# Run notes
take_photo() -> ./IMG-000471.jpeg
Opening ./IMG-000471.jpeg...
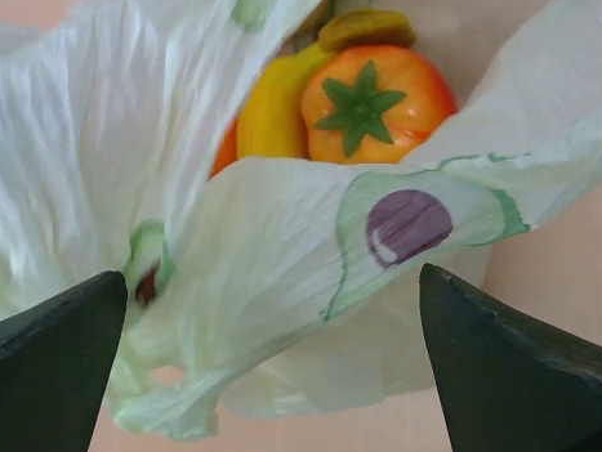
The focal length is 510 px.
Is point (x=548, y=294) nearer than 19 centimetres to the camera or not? no
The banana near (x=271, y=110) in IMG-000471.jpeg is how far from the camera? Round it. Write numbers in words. twenty-seven centimetres
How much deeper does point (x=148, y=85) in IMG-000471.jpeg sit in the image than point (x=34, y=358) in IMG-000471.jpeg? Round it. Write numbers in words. eight centimetres
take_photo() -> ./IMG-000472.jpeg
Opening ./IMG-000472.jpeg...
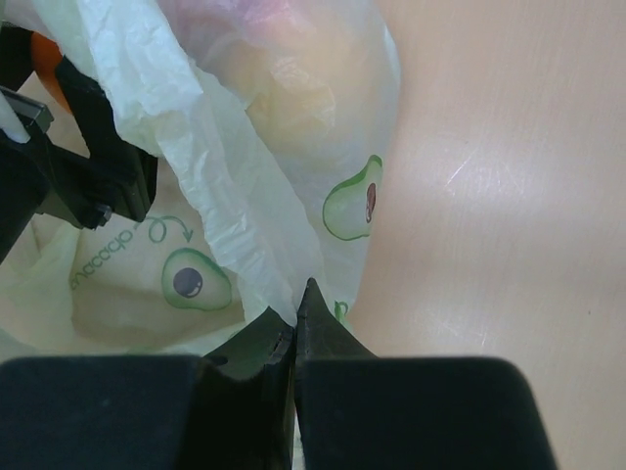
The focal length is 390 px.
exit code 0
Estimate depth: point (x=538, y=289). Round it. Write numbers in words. twenty-five centimetres
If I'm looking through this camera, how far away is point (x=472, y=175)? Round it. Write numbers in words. twenty-four centimetres
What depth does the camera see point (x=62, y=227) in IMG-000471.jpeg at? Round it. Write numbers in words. seventeen centimetres
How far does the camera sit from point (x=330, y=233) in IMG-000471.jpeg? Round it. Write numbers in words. fifteen centimetres
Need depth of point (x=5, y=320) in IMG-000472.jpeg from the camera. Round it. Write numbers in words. twenty-six centimetres
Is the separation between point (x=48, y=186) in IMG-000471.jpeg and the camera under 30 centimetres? yes
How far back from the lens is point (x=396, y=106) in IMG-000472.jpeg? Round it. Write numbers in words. twenty-four centimetres
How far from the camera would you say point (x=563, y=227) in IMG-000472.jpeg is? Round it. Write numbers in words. twenty-four centimetres
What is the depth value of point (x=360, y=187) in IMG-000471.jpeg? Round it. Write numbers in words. fifteen centimetres
